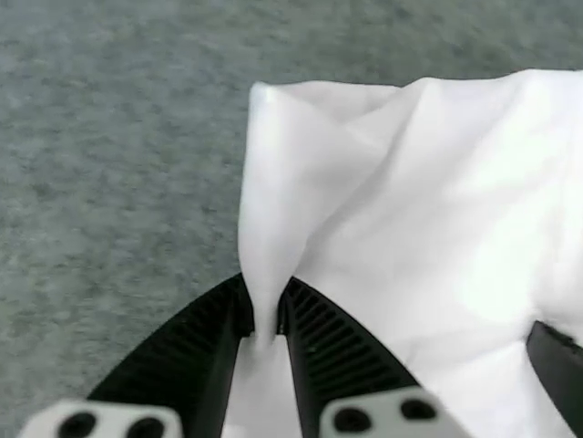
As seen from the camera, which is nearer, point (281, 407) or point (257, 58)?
point (281, 407)

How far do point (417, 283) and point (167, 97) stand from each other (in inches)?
6.87

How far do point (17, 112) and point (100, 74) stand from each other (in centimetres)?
4.9

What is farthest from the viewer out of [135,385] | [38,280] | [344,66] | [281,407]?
[344,66]

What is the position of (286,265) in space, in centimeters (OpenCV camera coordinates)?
(0.2, 1.8, 14.1)

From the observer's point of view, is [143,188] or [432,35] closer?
[143,188]

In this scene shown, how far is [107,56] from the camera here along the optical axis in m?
0.238

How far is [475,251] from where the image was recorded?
6.78 inches

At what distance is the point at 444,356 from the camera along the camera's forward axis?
168 millimetres

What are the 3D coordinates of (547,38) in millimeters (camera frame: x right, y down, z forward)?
(214, -140, 332)

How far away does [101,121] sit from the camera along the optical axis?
0.776 ft

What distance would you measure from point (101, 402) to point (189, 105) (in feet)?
0.662

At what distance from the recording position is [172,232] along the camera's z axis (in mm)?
246

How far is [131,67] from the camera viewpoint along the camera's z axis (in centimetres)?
24.2

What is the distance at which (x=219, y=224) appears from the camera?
0.254 meters

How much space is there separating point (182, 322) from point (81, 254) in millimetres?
154

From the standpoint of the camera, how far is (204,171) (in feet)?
0.828

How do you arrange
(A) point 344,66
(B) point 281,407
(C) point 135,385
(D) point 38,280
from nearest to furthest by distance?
(C) point 135,385
(B) point 281,407
(D) point 38,280
(A) point 344,66

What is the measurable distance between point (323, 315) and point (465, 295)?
9.0cm

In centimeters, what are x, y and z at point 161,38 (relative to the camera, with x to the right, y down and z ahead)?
(-7.0, -10.3, 24.6)

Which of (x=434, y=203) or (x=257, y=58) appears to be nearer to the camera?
(x=434, y=203)

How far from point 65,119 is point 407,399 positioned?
0.749ft

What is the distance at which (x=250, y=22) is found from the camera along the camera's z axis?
0.855ft
